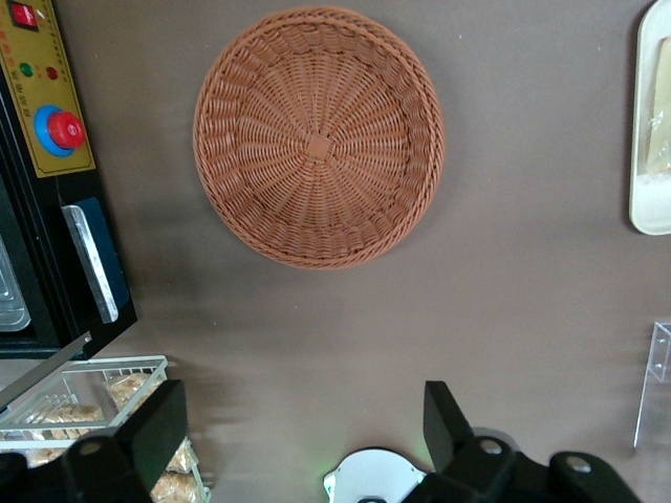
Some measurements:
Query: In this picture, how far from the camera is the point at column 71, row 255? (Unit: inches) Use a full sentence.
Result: The distance between the lens and the point at column 71, row 255 is 19.0 inches.
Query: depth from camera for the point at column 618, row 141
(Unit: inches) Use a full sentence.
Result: Measured from the camera, the point at column 618, row 141 is 18.7 inches away.
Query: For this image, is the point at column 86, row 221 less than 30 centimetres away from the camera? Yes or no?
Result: no
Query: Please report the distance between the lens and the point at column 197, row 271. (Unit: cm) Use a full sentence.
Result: In this image, the depth of the point at column 197, row 271 is roughly 60.4 centimetres.
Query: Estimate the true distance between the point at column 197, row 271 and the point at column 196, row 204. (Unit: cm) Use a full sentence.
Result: The direct distance between the point at column 197, row 271 and the point at column 196, row 204 works out to 10.3 centimetres.
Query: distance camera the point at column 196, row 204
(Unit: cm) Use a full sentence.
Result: The point at column 196, row 204 has a depth from the camera of 56.5 centimetres.
